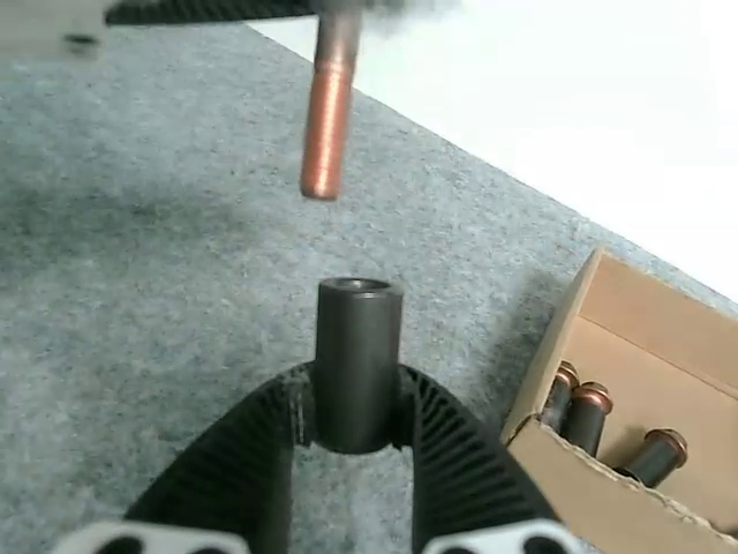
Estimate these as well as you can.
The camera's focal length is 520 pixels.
### i need the depth for the sleeve at (359, 347)
The estimated depth of the sleeve at (359, 347) from the camera is 9.9 centimetres.

### I want to know how far the point at (227, 40) is from the camera.
The distance between the lens and the point at (227, 40) is 53.6 centimetres.

### Camera distance of the point at (149, 136)?
Relative to the camera, the point at (149, 136) sits at a depth of 36.5 centimetres.

### Is the point at (436, 405) more in the foreground than the point at (609, 200)? Write 1 for yes and 0 for no.
1

### How far does the point at (460, 143) lie from the point of view of this shot?
From the viewpoint of this photo, the point at (460, 143) is 49.6 centimetres away.

### Does the gap between the lens and the point at (721, 442) exceed 42 centimetres? Write 1 for yes and 0 for no.
0

### Would the point at (439, 83) be more than 100 centimetres from the camera in this shot? Write 1 for yes and 0 for no.
0

